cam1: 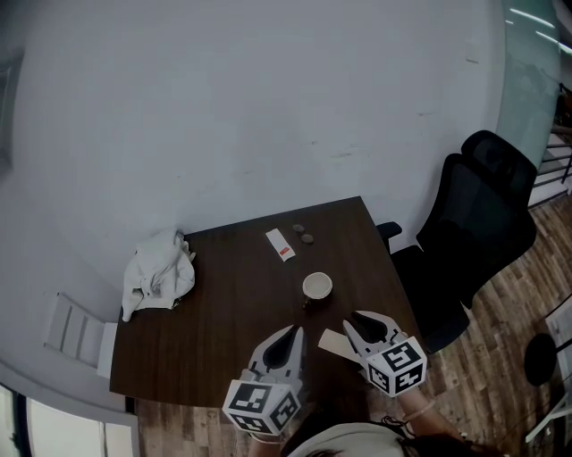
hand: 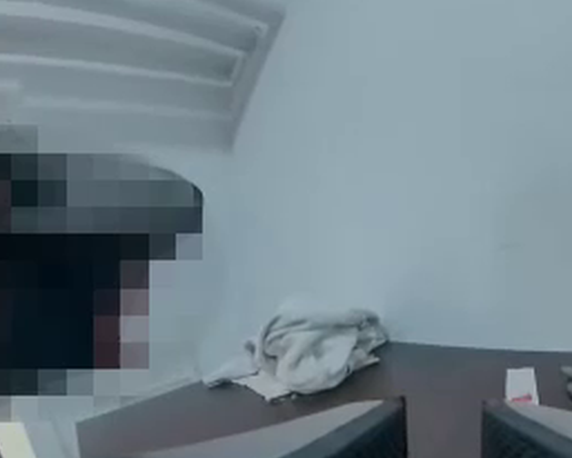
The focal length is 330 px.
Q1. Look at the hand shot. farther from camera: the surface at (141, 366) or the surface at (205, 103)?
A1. the surface at (205, 103)

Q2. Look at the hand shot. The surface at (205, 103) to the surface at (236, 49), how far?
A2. about 0.34 meters

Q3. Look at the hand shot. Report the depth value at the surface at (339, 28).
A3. about 1.17 meters

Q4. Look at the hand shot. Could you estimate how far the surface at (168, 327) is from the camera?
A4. about 1.62 meters

